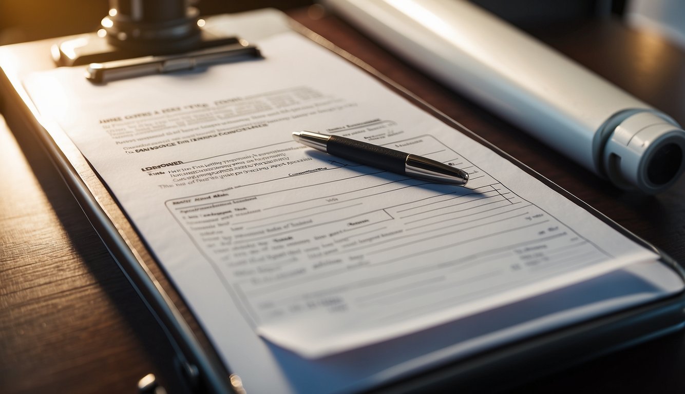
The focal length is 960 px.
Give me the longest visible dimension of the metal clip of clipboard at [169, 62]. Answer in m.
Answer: 0.146 meters
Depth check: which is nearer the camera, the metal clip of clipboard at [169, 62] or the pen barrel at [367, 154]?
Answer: the pen barrel
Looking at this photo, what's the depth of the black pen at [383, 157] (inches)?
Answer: 25.8 inches
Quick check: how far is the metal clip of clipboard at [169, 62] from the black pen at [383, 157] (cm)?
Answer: 24.2 centimeters
